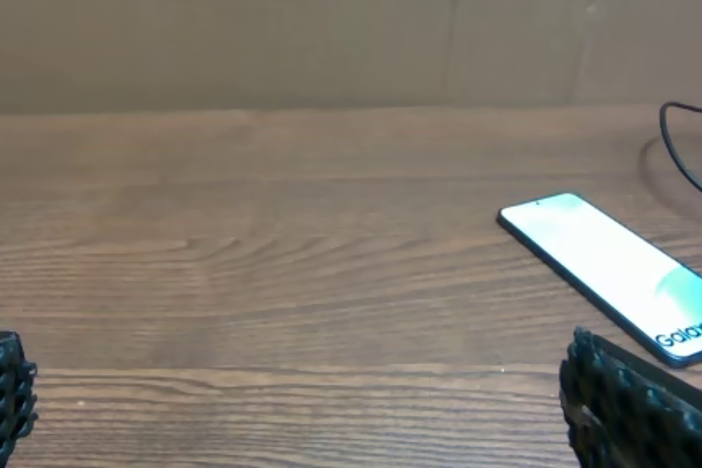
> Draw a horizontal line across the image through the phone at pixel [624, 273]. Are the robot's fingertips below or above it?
The robot's fingertips appear below the phone at pixel [624, 273] in the image.
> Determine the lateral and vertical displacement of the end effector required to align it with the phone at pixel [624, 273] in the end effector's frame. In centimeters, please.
It's 22.6 centimeters to the right and 13.8 centimeters down in the gripper's frame.
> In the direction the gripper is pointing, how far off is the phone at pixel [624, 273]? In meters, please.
The phone at pixel [624, 273]: 0.213 meters.
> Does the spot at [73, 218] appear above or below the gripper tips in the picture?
In the picture, the spot at [73, 218] is above the gripper tips.
